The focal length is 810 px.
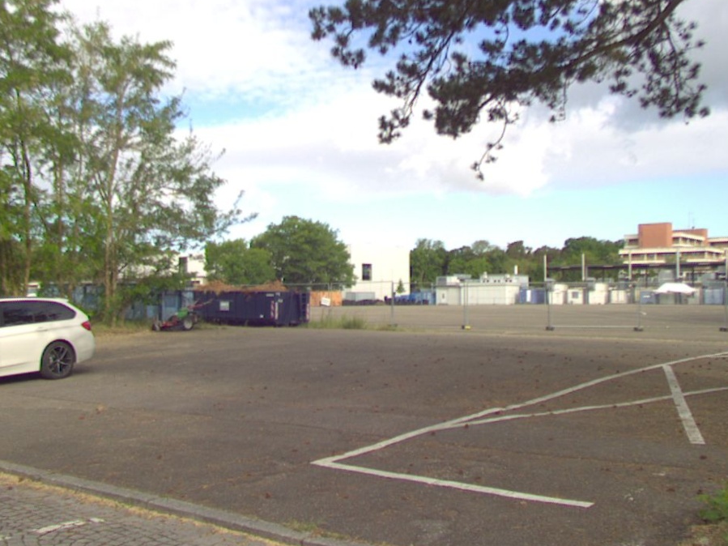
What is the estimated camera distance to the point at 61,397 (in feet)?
37.5

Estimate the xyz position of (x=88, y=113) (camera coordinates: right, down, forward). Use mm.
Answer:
(-9066, -5069, 25926)

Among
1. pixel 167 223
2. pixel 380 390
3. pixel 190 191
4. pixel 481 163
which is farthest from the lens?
pixel 190 191

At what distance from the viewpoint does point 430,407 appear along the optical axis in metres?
10.2

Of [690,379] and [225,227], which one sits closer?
[690,379]

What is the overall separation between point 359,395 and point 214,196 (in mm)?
16370

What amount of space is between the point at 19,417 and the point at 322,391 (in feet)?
13.7

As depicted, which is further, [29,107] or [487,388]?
[29,107]

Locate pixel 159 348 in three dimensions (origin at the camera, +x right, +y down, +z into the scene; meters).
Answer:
(-5.17, 1.85, 19.92)

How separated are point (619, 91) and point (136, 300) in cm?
1729

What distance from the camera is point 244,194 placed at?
89.6ft

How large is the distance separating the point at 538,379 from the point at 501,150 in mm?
3533

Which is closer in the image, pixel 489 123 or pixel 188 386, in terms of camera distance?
pixel 188 386

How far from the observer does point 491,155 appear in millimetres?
12814

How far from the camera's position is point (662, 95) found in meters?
14.9

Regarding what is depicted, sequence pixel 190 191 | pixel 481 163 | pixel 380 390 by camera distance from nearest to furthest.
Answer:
pixel 380 390, pixel 481 163, pixel 190 191

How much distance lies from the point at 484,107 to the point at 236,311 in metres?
25.3

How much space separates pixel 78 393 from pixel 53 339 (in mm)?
1955

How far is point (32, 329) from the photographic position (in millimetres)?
13204

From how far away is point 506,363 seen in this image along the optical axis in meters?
14.9

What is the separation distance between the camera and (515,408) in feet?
32.2

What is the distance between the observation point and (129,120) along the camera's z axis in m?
25.6

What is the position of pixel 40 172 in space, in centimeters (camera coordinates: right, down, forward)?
(-969, -290, 2343)
